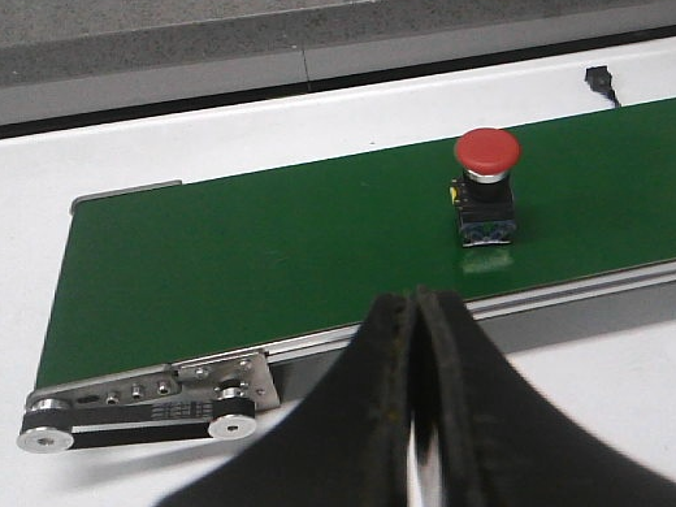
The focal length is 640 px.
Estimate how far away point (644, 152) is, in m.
0.465
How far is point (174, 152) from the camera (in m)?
0.593
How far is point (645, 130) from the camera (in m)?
0.481
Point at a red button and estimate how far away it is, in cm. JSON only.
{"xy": [486, 151], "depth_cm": 37.0}
